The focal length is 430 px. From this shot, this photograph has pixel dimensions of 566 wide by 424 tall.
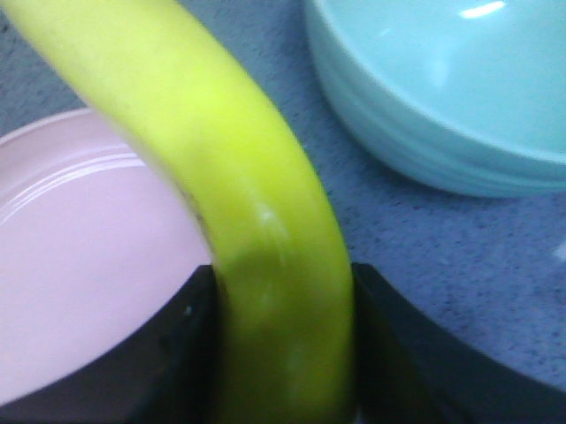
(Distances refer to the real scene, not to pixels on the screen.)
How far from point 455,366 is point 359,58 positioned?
0.123m

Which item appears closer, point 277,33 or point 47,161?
point 47,161

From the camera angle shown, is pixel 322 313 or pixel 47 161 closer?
pixel 322 313

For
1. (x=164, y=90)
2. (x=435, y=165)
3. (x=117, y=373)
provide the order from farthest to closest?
(x=435, y=165) > (x=164, y=90) > (x=117, y=373)

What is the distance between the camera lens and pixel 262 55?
270 millimetres

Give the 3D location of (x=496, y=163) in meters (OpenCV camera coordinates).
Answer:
(0.074, -0.011, 0.153)

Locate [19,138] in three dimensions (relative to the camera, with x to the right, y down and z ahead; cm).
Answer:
(-13.0, -2.8, 21.7)

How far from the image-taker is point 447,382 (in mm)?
61

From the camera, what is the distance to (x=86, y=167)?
226mm

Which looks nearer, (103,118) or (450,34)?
(103,118)

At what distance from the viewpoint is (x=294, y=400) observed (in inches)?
3.47

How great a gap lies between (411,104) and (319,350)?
0.326 feet

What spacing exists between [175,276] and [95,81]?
5.25 inches

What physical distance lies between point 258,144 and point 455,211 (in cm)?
18.0

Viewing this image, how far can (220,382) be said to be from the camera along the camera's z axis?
0.097m

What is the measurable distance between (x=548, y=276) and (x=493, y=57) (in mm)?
132

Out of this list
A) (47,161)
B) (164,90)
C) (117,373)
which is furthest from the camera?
(47,161)

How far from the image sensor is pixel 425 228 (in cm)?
23.4

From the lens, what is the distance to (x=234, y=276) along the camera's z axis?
9.2cm

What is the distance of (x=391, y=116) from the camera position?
0.168 metres

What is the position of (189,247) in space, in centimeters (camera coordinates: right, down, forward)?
(-4.7, 2.6, 21.6)

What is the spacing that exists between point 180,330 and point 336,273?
0.034 metres

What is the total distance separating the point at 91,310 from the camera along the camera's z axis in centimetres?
20.1
